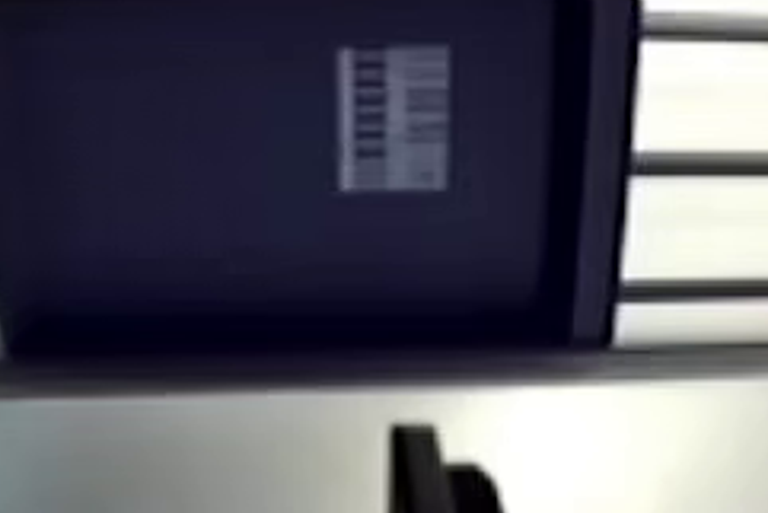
The real-world width of the white barcode label at (396, 78) is close to 3.6 centimetres.
The distance between the lens and the white barcode label at (396, 78) is 39.1 centimetres.
